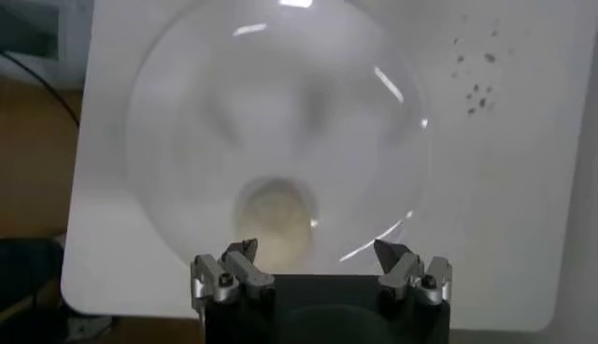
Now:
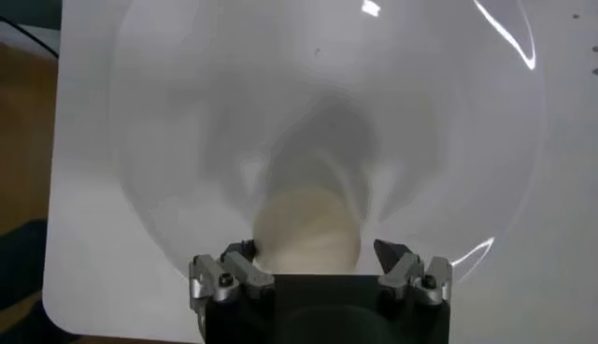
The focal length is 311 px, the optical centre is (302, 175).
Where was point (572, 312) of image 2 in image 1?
[465, 283]
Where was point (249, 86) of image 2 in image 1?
[227, 120]
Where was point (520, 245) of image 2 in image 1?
[427, 234]
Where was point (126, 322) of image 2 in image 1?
[129, 301]
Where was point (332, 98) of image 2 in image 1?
[287, 129]
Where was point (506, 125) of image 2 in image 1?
[411, 148]
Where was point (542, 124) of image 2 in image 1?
[437, 147]
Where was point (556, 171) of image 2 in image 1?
[449, 180]
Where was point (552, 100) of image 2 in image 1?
[443, 130]
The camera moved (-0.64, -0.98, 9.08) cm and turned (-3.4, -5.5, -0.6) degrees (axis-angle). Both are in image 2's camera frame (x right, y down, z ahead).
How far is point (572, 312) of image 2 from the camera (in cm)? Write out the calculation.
In image 1: (465, 283)
Lens distortion: small
With the camera's turn undone = (465, 283) rotated by (3.4, 5.5, 0.6) degrees = (500, 270)
Parallax in x = 500 − 572 = -72 px
Pixels from centre = 500 − 302 = 198 px
Depth = (focal length × move right − pixels from centre × move ahead) / parallax = (311 × (-0.64) − 198 × 9.08) / (-72) = (-199.04 − 1797.84) / (-72) = -1996.88 / (-72) = 27.7 cm
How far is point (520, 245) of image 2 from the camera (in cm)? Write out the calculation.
In image 1: (427, 234)
Lens distortion: small
With the camera's turn undone = (427, 234) rotated by (3.4, 5.5, 0.6) degrees = (461, 219)
Parallax in x = 461 − 520 = -59 px
Pixels from centre = 461 − 302 = 159 px
Depth = (focal length × move right − pixels from centre × move ahead) / parallax = (311 × (-0.64) − 159 × 9.08) / (-59) = (-199.04 − 1443.72) / (-59) = -1642.76 / (-59) = 27.8 cm
